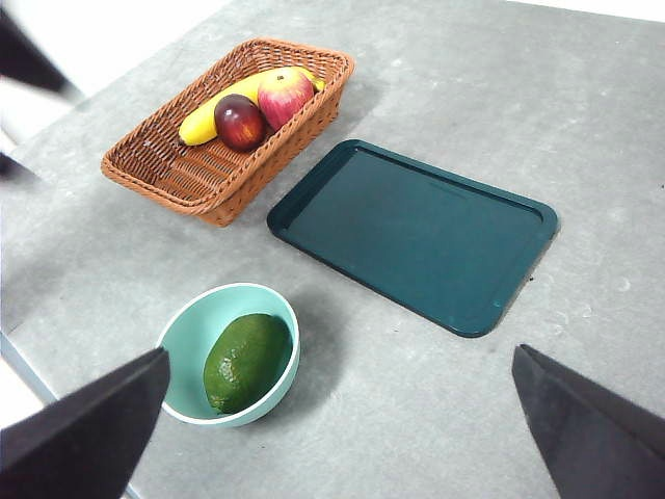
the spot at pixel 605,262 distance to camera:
16.2 inches
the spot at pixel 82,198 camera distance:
23.9 inches
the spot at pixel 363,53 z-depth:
27.5 inches
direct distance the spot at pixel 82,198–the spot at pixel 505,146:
20.7 inches
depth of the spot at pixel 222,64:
25.2 inches
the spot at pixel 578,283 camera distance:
15.9 inches
